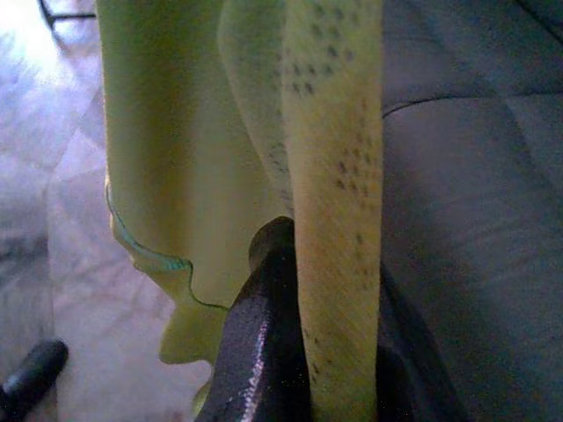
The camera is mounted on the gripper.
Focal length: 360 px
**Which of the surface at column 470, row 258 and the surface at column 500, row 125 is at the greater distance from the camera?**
the surface at column 500, row 125

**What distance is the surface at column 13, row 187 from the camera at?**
82.4 cm

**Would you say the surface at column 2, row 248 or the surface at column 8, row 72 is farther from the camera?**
the surface at column 8, row 72

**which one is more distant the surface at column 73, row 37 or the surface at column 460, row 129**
the surface at column 73, row 37

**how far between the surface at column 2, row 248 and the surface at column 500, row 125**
96.9 cm

